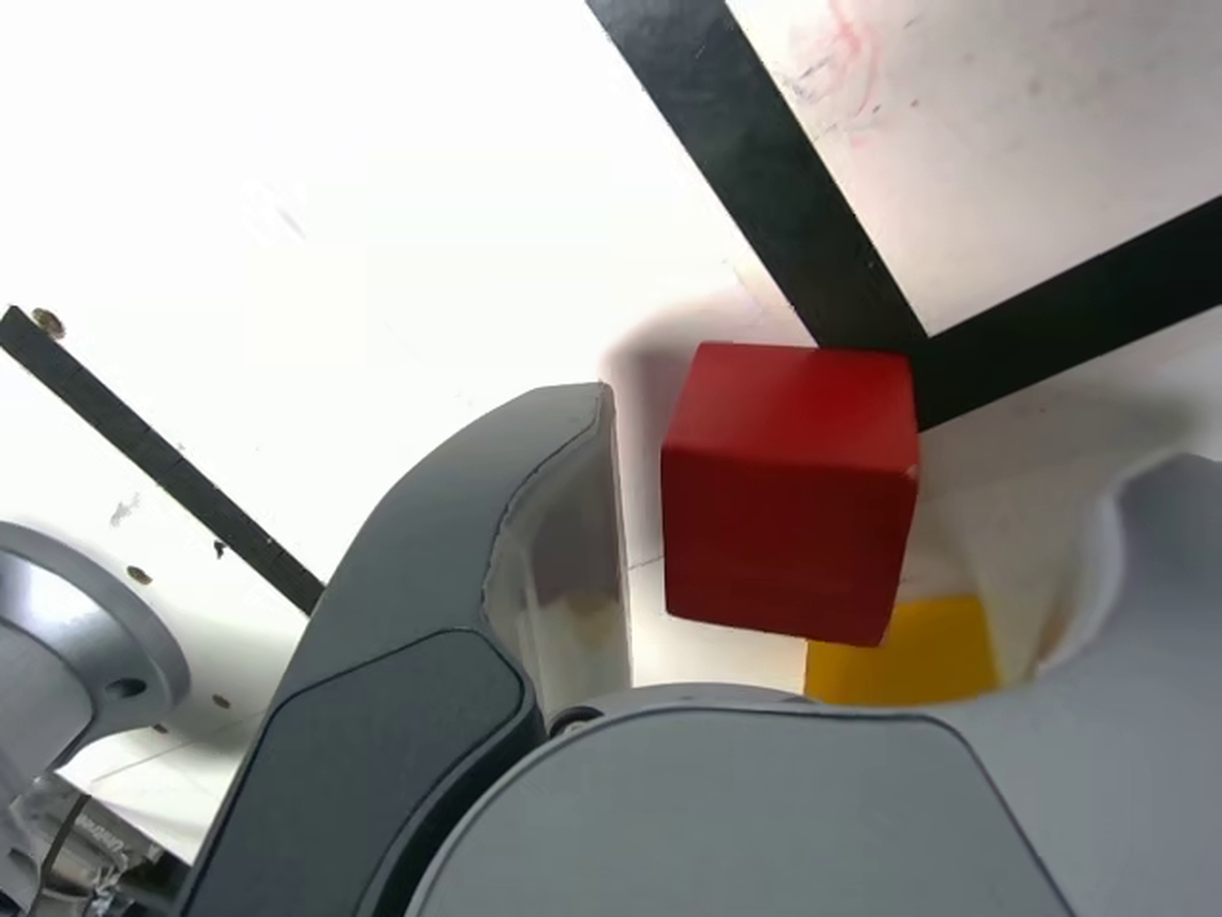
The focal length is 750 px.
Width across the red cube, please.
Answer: 1.5 in.
